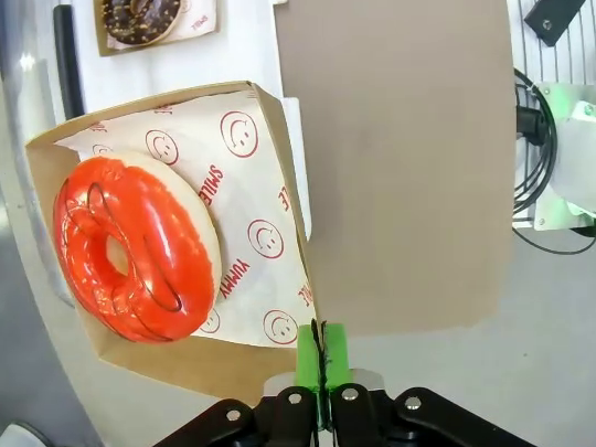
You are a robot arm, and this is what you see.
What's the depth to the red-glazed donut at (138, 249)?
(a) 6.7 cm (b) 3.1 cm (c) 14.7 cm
c
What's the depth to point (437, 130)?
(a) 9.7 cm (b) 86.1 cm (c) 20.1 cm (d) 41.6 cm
d
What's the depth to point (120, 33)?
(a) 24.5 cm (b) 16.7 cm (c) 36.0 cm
c
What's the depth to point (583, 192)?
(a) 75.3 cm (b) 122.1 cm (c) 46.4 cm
c
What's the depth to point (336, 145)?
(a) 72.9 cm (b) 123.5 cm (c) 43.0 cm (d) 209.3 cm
c
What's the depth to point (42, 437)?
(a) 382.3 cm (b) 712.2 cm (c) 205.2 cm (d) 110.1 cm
c
